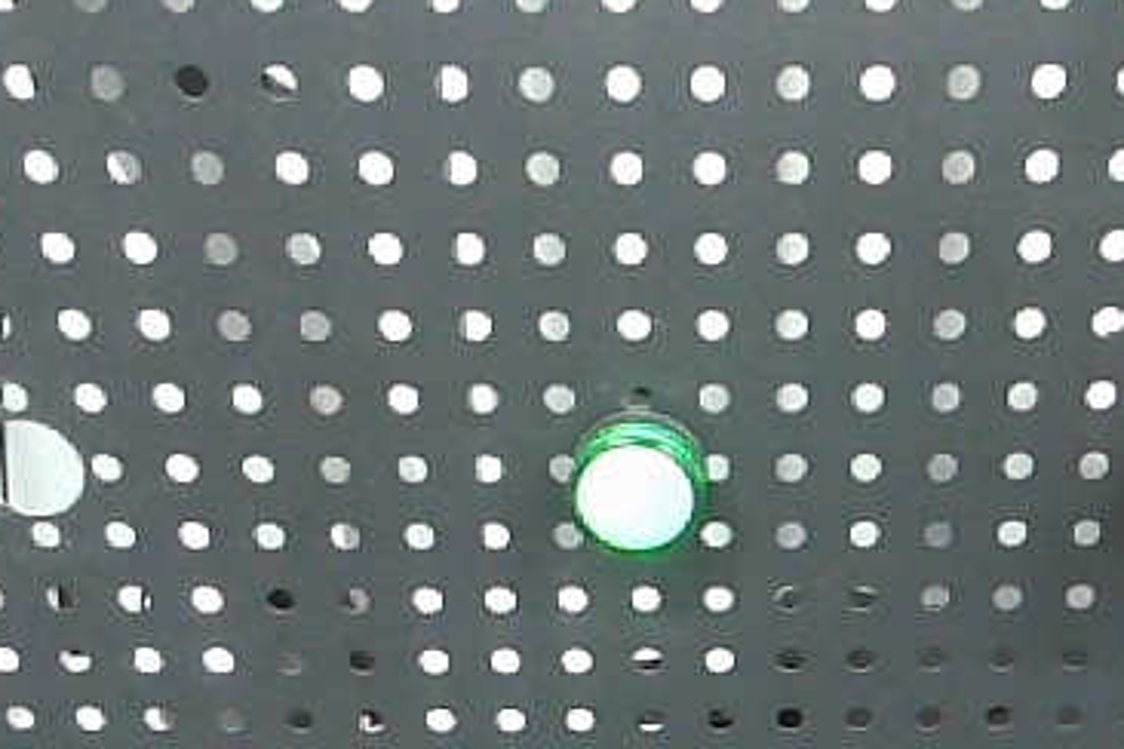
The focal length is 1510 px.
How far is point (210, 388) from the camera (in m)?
0.307
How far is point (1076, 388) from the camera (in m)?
0.306
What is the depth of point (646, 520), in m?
0.306
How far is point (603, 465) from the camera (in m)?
0.302
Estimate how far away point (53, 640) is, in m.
0.337
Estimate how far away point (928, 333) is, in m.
0.302
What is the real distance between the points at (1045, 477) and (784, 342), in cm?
6.2
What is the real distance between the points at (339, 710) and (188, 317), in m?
0.094
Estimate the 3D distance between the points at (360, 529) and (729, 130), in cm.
11.5
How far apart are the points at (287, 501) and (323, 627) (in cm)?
3.1
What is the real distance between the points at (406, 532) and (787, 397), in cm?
8.6
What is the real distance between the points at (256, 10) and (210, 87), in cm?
1.7
